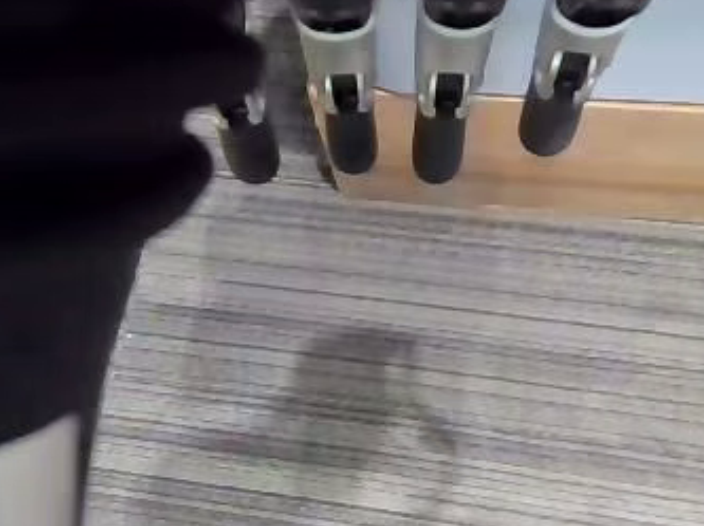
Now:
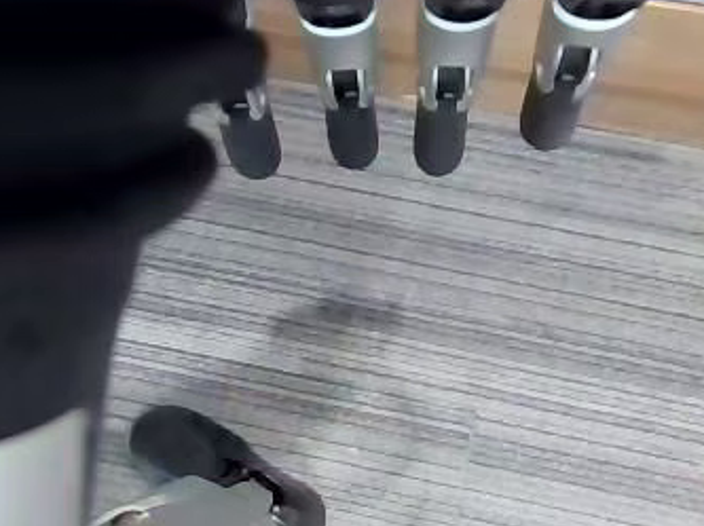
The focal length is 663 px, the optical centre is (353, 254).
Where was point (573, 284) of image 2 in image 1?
[689, 393]
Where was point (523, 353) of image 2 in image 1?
[644, 475]
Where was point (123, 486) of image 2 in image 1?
out of view
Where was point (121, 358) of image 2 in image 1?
[217, 507]
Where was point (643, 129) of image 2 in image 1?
out of view
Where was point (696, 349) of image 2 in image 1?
out of view
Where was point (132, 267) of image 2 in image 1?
on the gripper
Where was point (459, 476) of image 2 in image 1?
out of view
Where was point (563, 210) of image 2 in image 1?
[666, 313]
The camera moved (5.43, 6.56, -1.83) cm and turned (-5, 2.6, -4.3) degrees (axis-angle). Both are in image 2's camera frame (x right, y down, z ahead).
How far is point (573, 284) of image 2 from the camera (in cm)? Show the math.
Match in image 1: (689, 393)
Lens distortion: small
With the camera's turn undone = (689, 393) rotated by (5, -2.6, 4.3) degrees = (638, 354)
Parallax in y = 354 − 284 = 70 px
Pixels from centre = 354 − 254 = 100 px
Depth = (focal length × move down − pixels from centre × move ahead) / parallax = (663 × 6.56 − 100 × (-1.83)) / 70 = (4349.28 − (-183)) / 70 = 4532.28 / 70 = 64.7 cm
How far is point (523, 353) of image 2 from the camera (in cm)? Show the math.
Match in image 1: (644, 475)
Lens distortion: small
With the camera's turn undone = (644, 475) rotated by (5, -2.6, 4.3) degrees = (588, 428)
Parallax in y = 428 − 353 = 75 px
Pixels from centre = 428 − 254 = 174 px
Depth = (focal length × move down − pixels from centre × move ahead) / parallax = (663 × 6.56 − 174 × (-1.83)) / 75 = (4349.28 − (-318.42)) / 75 = 4667.7 / 75 = 62.2 cm
